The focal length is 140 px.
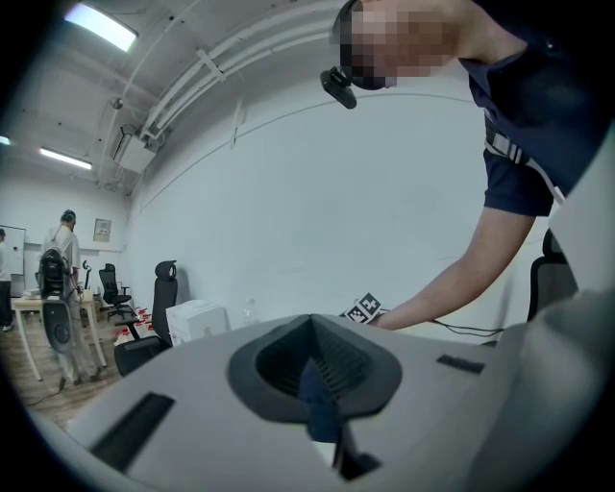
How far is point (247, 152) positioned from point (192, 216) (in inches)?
28.45

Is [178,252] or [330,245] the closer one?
[330,245]

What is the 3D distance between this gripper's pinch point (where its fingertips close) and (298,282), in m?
0.623

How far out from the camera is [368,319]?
35.1cm

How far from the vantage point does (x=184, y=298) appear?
103.2 cm

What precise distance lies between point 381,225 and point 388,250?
11.7 cm

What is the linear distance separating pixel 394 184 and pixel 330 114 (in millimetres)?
618

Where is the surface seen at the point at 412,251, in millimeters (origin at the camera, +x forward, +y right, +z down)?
(564, 463, 29)

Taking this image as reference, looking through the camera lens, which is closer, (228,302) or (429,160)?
(429,160)

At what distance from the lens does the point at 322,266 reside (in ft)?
2.244

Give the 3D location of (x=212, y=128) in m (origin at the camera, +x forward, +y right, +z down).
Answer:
(1.157, -1.041, -1.273)

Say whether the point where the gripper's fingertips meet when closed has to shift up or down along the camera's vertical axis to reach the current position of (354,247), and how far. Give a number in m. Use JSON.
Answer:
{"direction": "up", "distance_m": 0.041}

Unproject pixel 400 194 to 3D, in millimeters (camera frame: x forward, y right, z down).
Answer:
(596, 431, -236)

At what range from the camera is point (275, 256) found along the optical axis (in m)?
0.767

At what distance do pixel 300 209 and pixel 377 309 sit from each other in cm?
57.5

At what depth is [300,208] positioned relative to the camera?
0.743m

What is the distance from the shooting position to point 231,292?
84.8cm

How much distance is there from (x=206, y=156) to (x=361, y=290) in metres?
1.686

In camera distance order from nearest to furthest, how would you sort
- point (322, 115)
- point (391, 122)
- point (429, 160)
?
point (429, 160) → point (391, 122) → point (322, 115)

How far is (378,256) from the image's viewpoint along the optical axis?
0.611 meters

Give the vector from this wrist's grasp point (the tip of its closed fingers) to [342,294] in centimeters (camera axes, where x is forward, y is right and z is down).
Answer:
(53.5, 15.1, 17.8)

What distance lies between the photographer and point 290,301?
71.9cm

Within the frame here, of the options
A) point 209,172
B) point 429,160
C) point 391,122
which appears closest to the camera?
point 429,160

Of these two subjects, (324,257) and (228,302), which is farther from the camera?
(228,302)

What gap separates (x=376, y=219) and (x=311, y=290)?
45.5cm

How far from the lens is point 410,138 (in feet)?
1.911

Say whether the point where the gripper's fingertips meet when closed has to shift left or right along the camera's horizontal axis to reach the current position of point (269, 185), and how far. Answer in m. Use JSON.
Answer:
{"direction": "left", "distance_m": 0.239}
